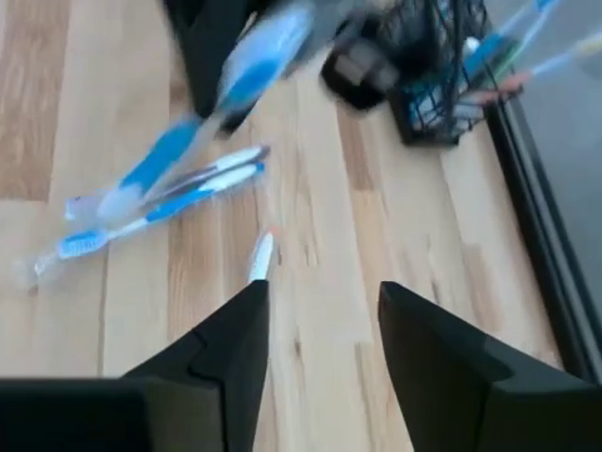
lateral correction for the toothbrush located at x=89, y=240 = left
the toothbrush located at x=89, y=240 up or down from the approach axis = down
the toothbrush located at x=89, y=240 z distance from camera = 0.29 m
